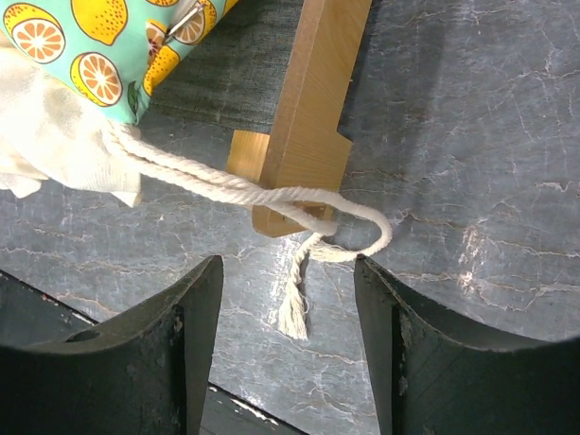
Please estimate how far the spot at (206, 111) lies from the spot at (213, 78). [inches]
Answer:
~0.8 inches
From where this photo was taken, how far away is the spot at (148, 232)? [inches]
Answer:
~13.3 inches
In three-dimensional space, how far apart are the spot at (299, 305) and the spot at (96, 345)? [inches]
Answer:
~8.9 inches
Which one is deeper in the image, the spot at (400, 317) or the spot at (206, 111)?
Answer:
the spot at (206, 111)
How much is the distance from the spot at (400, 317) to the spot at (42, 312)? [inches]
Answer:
~17.1 inches
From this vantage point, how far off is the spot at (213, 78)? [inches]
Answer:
~8.8 inches
